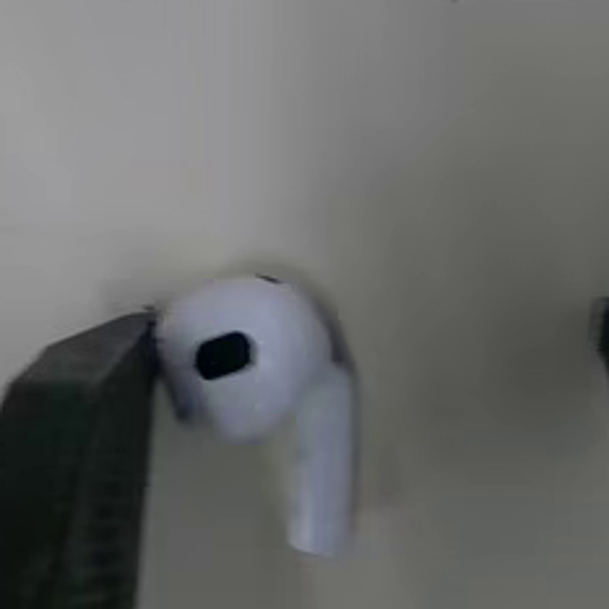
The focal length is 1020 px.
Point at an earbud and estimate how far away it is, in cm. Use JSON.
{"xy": [248, 352], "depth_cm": 9.5}
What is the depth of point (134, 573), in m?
0.090
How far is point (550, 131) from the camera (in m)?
0.096
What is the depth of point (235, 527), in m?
0.103
